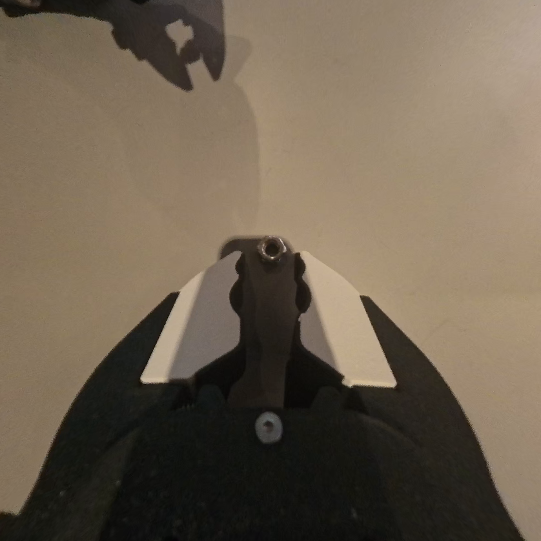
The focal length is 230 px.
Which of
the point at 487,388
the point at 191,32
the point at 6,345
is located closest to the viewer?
the point at 487,388

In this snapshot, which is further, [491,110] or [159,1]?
[159,1]

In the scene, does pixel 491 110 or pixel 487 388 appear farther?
pixel 491 110

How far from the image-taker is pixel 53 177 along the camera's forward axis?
169mm

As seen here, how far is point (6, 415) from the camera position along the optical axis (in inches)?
5.55

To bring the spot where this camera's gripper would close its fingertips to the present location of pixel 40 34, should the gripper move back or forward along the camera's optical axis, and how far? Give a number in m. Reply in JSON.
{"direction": "forward", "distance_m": 0.051}

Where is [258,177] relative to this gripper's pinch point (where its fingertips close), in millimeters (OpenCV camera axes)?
(-8, -56, 16)

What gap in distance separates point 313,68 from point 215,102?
3.12 inches

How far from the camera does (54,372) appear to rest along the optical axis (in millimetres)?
144

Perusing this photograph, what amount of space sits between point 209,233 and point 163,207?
0.039 metres

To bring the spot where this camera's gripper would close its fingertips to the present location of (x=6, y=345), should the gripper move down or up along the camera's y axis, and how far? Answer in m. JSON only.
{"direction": "down", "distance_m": 0.059}

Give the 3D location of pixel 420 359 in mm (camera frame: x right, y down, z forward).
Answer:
(45, 27, 68)

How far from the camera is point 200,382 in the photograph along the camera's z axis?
2.48 inches

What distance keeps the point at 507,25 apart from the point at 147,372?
12.37 inches

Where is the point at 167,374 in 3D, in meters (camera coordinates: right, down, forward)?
(-0.028, 0.029, 0.063)

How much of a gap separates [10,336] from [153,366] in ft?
0.534

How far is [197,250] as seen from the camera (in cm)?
15.3

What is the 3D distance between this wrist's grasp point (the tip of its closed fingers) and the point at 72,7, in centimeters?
28.5

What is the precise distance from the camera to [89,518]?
3.8 cm

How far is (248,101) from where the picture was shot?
171 mm

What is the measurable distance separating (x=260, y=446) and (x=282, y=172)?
154 mm

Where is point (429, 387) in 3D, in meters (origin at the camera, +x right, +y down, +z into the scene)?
(0.043, 0.032, 0.062)

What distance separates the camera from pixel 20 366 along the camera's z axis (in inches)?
5.74

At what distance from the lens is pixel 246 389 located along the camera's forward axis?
0.446 ft

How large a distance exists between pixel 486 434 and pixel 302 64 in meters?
0.269

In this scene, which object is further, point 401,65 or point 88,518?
point 401,65

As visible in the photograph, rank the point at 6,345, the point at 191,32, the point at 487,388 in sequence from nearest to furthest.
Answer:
the point at 487,388 → the point at 6,345 → the point at 191,32
